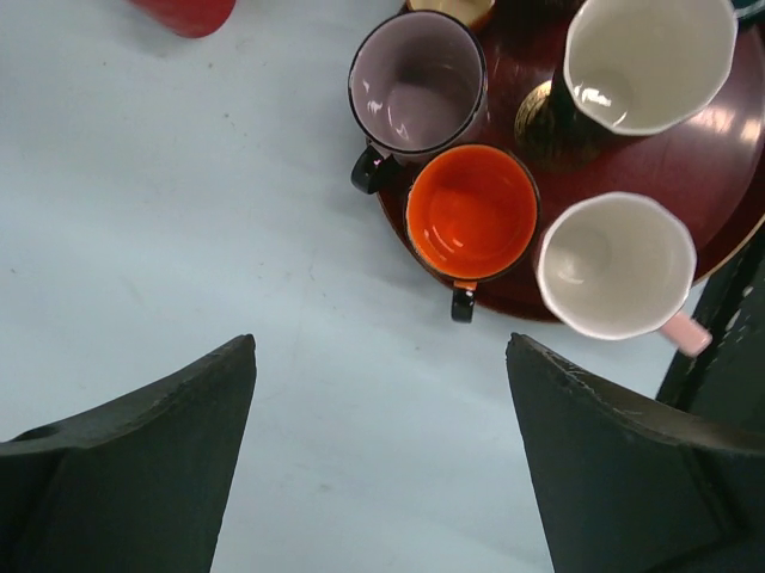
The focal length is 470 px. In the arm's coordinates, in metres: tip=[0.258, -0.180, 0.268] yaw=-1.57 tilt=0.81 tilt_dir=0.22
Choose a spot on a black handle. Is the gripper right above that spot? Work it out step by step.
Black handle: at (373, 172)
Where the gripper would land: (451, 286)
Gap right in the picture ≈ -0.049 m
Gap up in the picture ≈ 0.083 m
Picture right, in the arm's axes = (cos(yaw), sin(yaw)) = (cos(-1.57), sin(-1.57)) = (0.001, -1.000)
Picture up, in the arm's axes = (-sin(yaw), cos(yaw)) = (1.000, 0.001)
Move = gap right * picture right + gap up * picture up = -0.049 * (0.001, -1.000) + 0.083 * (1.000, 0.001) = (0.083, 0.049) m
Target = tip + move = (0.258, -0.180) + (0.083, 0.049) = (0.341, -0.131) m
Distance to move = sqrt(0.083^2 + 0.049^2) = 0.096 m
Lined up (within 0.02 m)? 0.096 >= 0.02, so no
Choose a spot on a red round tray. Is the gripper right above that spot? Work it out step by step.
Red round tray: at (702, 167)
Where the gripper would land: (451, 286)
Gap right in the picture ≈ 0.183 m
Gap up in the picture ≈ 0.088 m
Picture right, in the arm's axes = (cos(yaw), sin(yaw)) = (cos(-1.57), sin(-1.57)) = (0.001, -1.000)
Picture up, in the arm's axes = (-sin(yaw), cos(yaw)) = (1.000, 0.001)
Move = gap right * picture right + gap up * picture up = 0.183 * (0.001, -1.000) + 0.088 * (1.000, 0.001) = (0.088, -0.183) m
Target = tip + move = (0.258, -0.180) + (0.088, -0.183) = (0.346, -0.363) m
Distance to move = sqrt(0.088^2 + (-0.183)^2) = 0.203 m
Lined up (within 0.02 m)? 0.203 >= 0.02, so no
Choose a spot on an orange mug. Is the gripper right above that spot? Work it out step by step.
Orange mug: at (473, 197)
Where the gripper would land: (451, 286)
Gap right in the picture ≈ 0.016 m
Gap up in the picture ≈ 0.070 m
Picture right, in the arm's axes = (cos(yaw), sin(yaw)) = (cos(-1.57), sin(-1.57)) = (0.001, -1.000)
Picture up, in the arm's axes = (-sin(yaw), cos(yaw)) = (1.000, 0.001)
Move = gap right * picture right + gap up * picture up = 0.016 * (0.001, -1.000) + 0.070 * (1.000, 0.001) = (0.070, -0.016) m
Target = tip + move = (0.258, -0.180) + (0.070, -0.016) = (0.328, -0.196) m
Distance to move = sqrt(0.070^2 + (-0.016)^2) = 0.072 m
Lined up (within 0.02 m)? 0.072 >= 0.02, so no
